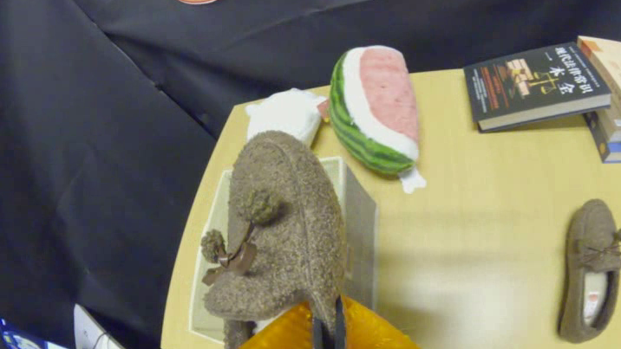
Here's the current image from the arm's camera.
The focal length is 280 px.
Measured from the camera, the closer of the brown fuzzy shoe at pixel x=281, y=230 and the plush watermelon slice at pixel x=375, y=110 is the brown fuzzy shoe.
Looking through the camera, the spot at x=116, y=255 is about 79.0 cm away.
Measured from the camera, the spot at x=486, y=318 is 27.2 cm away.
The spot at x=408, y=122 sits 39.8 cm from the camera.
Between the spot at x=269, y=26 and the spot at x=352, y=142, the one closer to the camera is the spot at x=352, y=142.
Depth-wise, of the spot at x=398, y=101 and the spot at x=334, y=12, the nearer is the spot at x=398, y=101.
